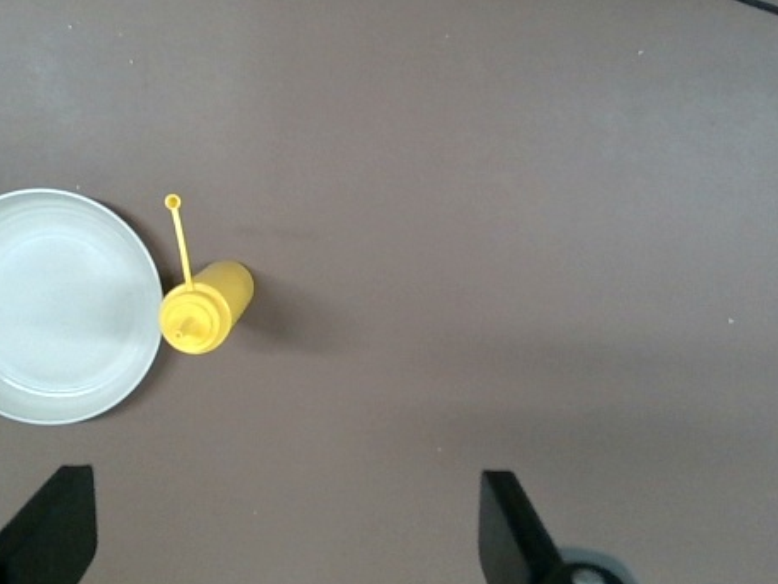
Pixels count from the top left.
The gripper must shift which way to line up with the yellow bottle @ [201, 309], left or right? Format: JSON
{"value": "left"}
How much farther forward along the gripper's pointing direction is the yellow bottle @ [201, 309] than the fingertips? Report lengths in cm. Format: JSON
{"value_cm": 26.0}
